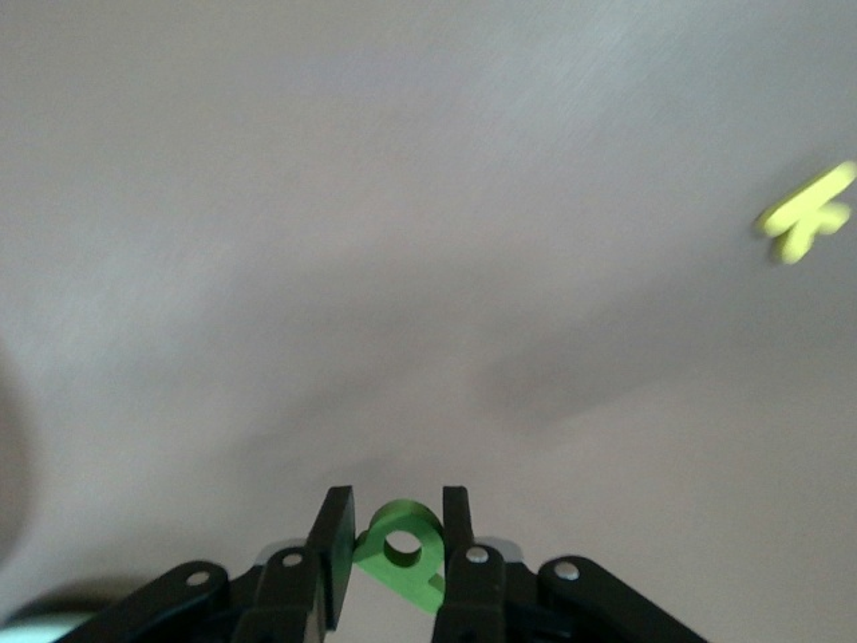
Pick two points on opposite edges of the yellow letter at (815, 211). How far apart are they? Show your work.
Real size ≈ 2.2 cm
Opposite edges: (799, 187), (830, 234)
Apparent size = √((830 - 799)² + (234 - 187)²) = 56 px
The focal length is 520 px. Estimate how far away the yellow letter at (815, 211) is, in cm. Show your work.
Depth = focal length × real size / apparent size = 520 × 2.2 / 56 = 20.4 cm
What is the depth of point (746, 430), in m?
0.228
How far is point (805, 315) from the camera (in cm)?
21.5
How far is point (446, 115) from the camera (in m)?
0.202
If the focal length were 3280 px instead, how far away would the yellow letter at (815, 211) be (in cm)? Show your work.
Depth = focal length × real size / apparent size = 3280 × 2.2 / 56 = 128.9 cm
